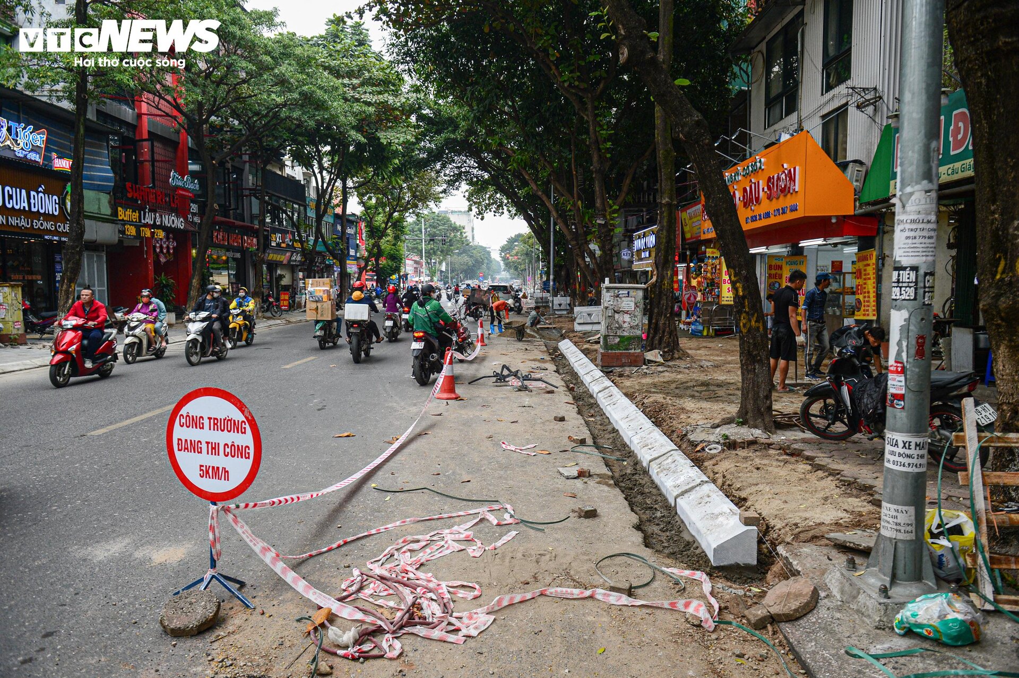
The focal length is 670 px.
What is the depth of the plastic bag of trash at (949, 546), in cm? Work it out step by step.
Edges: (949, 510), (949, 582)
True span ≈ 39.4 cm
Apparent span = 582 − 510 = 72 px
Depth = focal length × true span / apparent span = 670 × 39.4 / 72 = 366.6 cm
